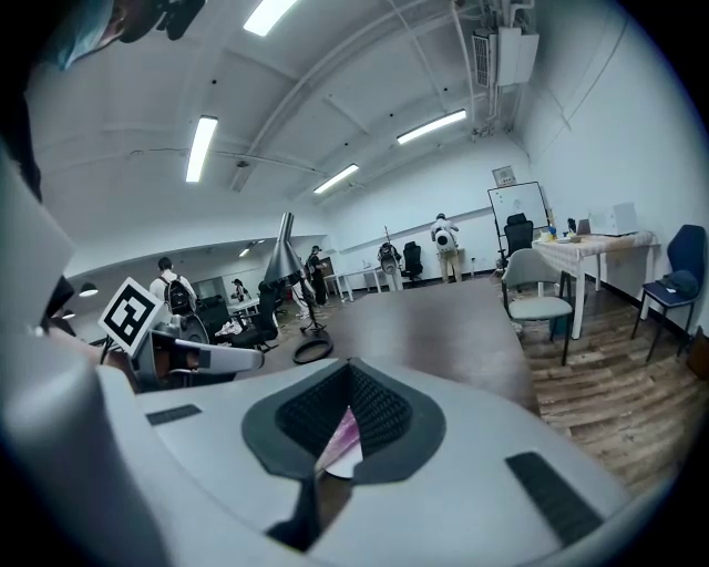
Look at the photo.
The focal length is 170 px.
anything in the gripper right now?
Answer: Something thin, purple and white, between the jaws
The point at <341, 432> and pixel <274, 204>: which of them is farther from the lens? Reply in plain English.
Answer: Between the point at <341, 432> and pixel <274, 204>, the more distant from the lens is pixel <274, 204>.
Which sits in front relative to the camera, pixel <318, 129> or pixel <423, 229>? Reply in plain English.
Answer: Weighing pixel <318, 129> against pixel <423, 229> for camera distance, the nearer is pixel <318, 129>.
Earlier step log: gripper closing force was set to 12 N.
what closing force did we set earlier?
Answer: 12 N
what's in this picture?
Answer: A fisheye view from a gripper over a dark table in a white-walled room, with chairs, desks, a whiteboard and several people in the background.
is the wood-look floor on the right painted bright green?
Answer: No, the wood-look floor is brown.
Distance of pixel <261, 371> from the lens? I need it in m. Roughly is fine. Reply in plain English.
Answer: Looking through the camera, pixel <261, 371> is about 0.5 meters away.
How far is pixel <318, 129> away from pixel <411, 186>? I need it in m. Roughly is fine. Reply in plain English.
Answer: Measured point to point, pixel <318, 129> and pixel <411, 186> are 2.4 meters apart.
